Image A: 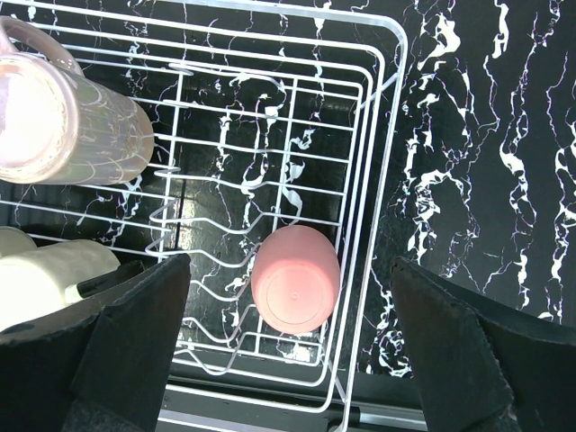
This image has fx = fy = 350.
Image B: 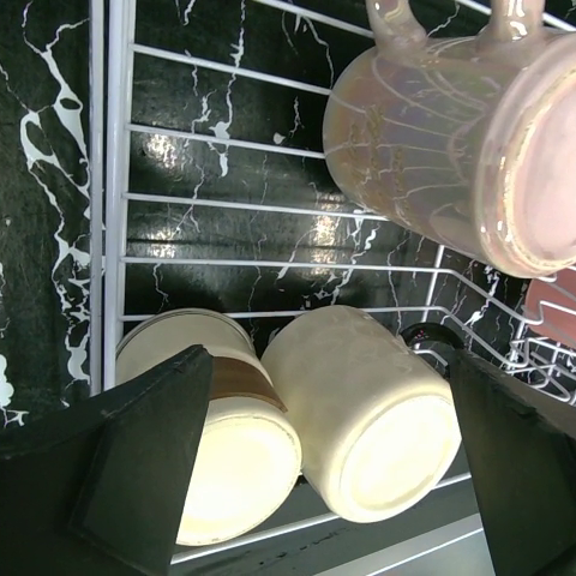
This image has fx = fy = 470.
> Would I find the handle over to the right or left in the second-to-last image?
left
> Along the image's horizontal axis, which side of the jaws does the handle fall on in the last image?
right
